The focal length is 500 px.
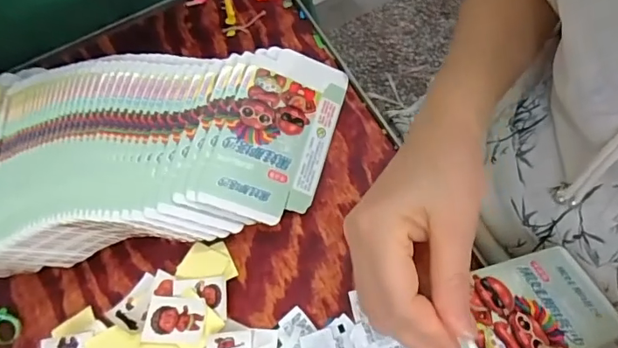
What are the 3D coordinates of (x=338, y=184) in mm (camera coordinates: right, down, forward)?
(26, 7, 401)

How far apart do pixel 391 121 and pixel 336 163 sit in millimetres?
140

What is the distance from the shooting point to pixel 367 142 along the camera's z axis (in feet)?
1.329

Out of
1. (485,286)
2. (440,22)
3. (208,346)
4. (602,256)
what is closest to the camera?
(485,286)

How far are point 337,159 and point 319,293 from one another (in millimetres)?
107

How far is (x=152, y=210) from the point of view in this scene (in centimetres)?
37.4

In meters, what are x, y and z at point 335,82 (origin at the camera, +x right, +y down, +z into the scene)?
(0.025, -0.081, 0.430)

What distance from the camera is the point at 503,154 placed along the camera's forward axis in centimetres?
40.5

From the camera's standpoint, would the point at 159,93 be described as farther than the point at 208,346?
Yes

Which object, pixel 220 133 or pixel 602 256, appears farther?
pixel 220 133

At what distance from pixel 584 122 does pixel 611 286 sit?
13.1 centimetres

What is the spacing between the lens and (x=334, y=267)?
37.5 cm

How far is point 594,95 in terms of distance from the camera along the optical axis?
252 millimetres

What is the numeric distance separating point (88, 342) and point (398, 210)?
0.251 metres

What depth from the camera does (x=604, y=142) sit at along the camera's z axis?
0.257m

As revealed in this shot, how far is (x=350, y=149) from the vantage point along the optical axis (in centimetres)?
41.5

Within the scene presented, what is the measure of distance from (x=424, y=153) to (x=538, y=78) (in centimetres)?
17.0

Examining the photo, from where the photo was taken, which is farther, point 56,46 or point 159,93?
point 56,46

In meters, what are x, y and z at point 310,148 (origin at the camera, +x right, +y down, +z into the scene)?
(0.003, -0.022, 0.409)

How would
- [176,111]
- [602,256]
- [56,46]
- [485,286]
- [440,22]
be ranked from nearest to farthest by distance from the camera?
[485,286]
[602,256]
[176,111]
[56,46]
[440,22]

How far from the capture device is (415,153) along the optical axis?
0.282m

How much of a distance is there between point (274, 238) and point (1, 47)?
27.1cm

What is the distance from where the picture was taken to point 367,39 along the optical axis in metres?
1.172
